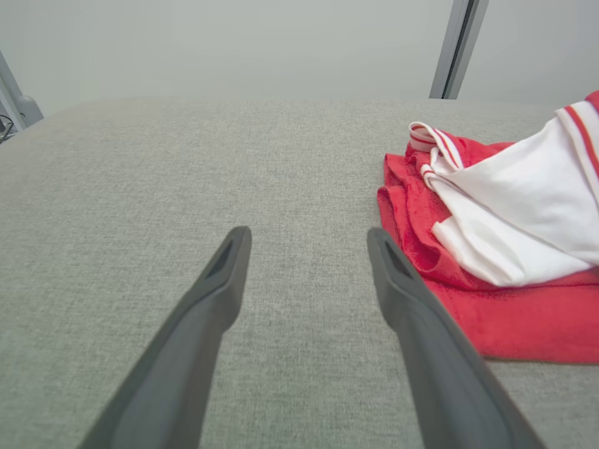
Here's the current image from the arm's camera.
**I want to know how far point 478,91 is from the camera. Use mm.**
653 mm

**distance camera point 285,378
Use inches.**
5.3 in

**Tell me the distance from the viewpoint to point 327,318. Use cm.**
15.3 cm

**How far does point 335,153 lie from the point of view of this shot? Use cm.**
26.3 cm

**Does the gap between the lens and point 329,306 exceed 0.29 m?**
no

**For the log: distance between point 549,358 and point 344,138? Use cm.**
22.2 cm

